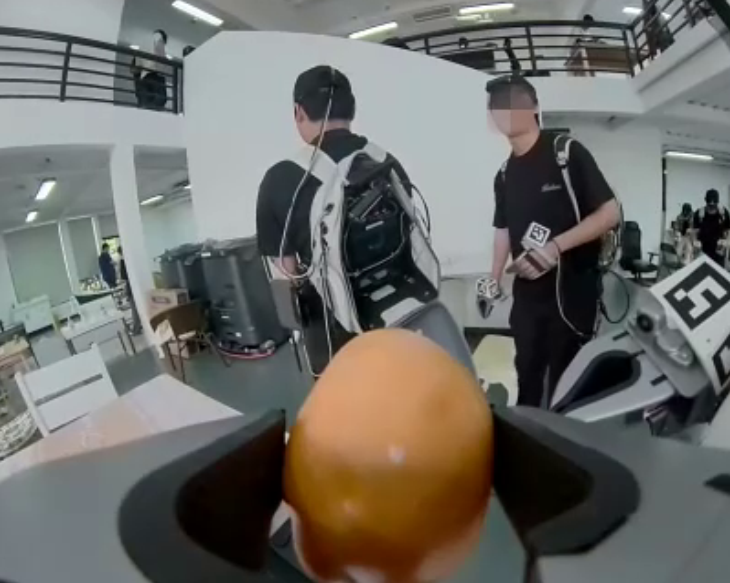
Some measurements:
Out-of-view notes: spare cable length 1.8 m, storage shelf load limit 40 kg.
In terms of depth, which comes first from the camera: the point at column 372, row 273 or the point at column 138, row 304?
Answer: point at column 372, row 273
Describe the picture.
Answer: A gripper holds a rounded, shiny orange-brown object in front of two people in black with backpacks and wired equipment, in a large white room with a railed upper level.
Which object, the point at column 209, row 216 or the orange located at column 388, row 457, has more distance to the camera?
Answer: point at column 209, row 216
Guess how far the point at column 381, row 31 is from the lens. I need it in meters. Number only.
Answer: 4.85
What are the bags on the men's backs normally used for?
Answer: Carrying things
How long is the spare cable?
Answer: 1.8 m
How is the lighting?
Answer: The room is brightly and evenly lit, with ceiling lights on.
